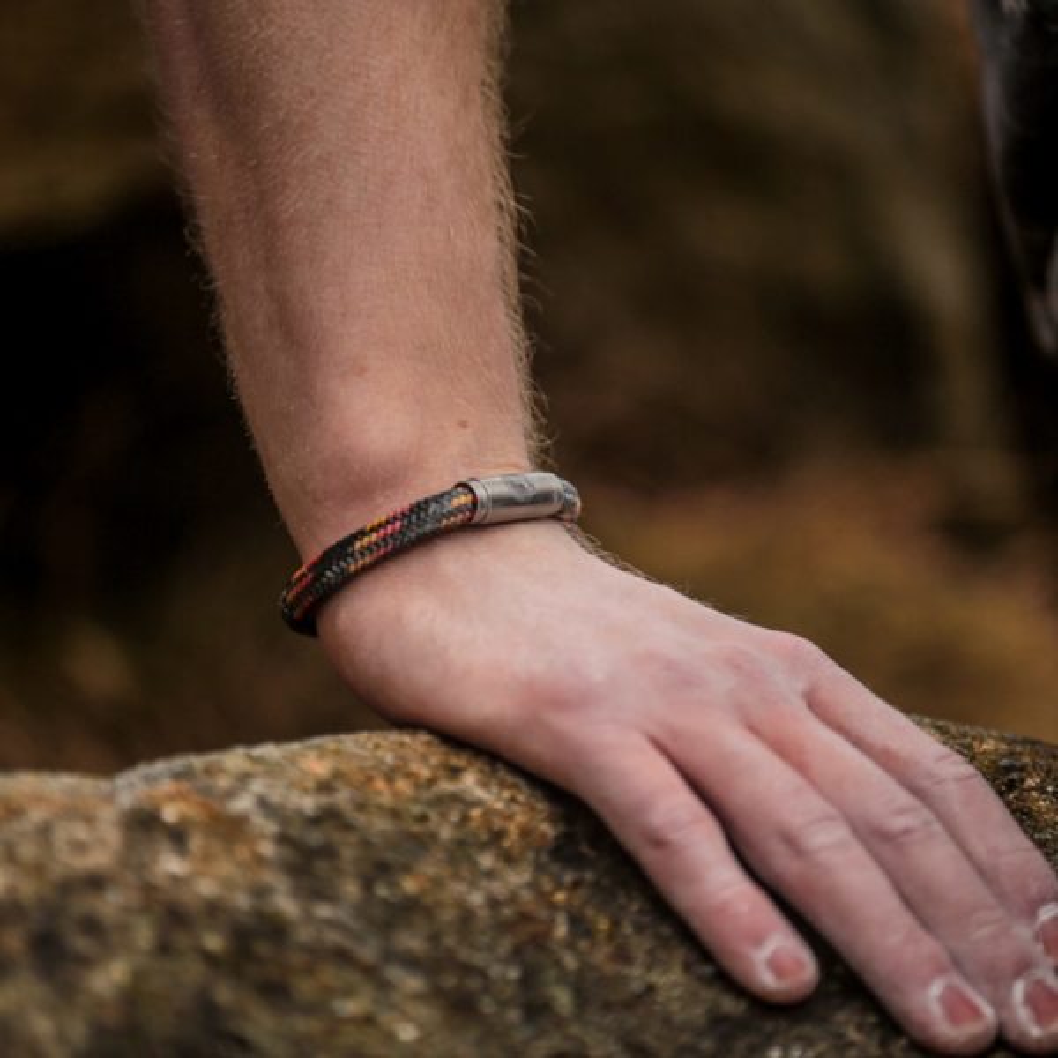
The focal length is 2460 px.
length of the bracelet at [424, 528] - 0.069 metres.
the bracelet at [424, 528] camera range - 0.547 metres.
